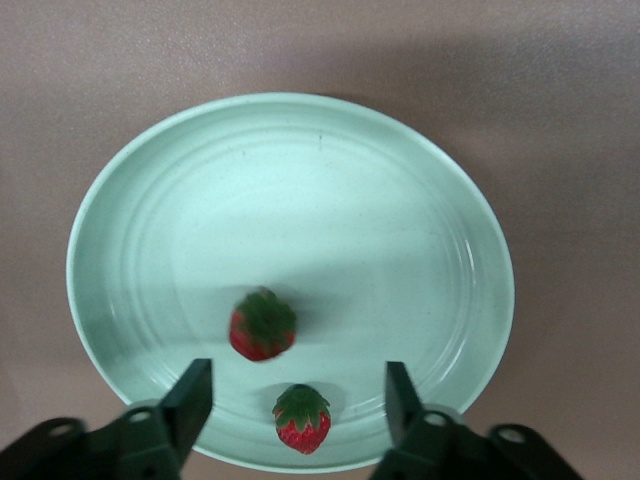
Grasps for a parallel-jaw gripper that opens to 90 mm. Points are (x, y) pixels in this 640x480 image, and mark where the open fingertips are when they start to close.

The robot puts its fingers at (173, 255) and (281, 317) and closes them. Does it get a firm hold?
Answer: No

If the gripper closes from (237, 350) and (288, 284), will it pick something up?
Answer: Yes

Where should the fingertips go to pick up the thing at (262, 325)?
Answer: [[212, 304], [314, 333]]

